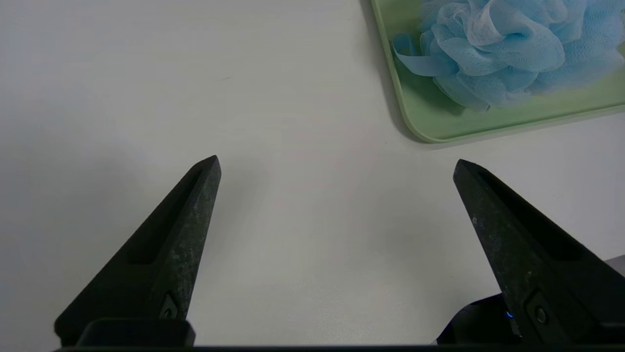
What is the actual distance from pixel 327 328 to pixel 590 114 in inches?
13.26

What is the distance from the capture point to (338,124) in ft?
0.92

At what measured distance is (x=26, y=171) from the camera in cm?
23.5

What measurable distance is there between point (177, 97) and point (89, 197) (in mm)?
104

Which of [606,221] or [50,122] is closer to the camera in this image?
[50,122]

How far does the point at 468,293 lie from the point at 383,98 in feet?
0.62

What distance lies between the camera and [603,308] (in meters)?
0.06

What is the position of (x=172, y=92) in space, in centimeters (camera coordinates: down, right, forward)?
(-7.2, -11.7, 26.2)

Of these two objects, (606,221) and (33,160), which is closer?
(33,160)

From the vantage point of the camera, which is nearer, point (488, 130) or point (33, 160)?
point (33, 160)

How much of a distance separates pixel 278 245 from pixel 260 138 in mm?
90

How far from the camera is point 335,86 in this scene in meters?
0.29

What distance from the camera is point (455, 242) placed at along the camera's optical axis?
280 mm

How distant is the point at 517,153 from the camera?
30.6cm

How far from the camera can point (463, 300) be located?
273 mm

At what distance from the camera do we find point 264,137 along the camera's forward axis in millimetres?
269

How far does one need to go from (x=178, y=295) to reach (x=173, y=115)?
0.693 ft

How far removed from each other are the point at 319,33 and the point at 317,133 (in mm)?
96

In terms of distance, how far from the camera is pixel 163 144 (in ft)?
0.83

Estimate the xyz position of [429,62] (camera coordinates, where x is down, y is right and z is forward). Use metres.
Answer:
(-0.094, 0.096, 0.255)

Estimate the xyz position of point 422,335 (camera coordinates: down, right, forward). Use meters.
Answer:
(0.132, 0.093, 0.263)
